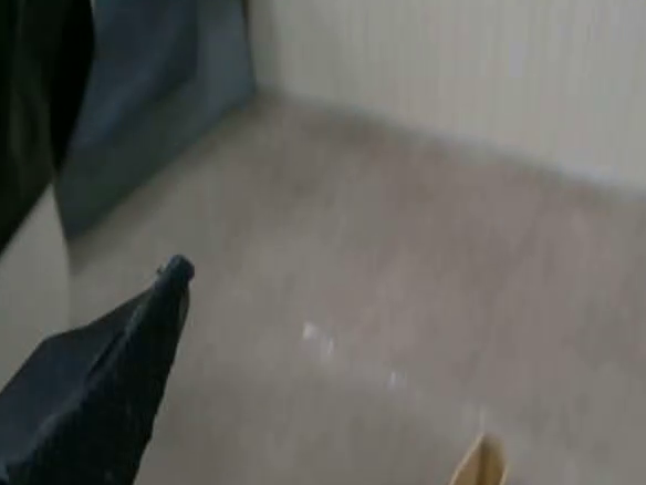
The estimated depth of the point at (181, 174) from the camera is 79.3 cm.
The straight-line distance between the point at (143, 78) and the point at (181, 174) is 10.8 cm.
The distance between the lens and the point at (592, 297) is 51.5 cm.
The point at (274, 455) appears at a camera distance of 45.4 cm.
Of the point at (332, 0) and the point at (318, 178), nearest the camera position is the point at (318, 178).
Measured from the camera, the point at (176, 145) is 85.5 cm away.
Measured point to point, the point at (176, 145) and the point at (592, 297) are 61.3 cm apart.
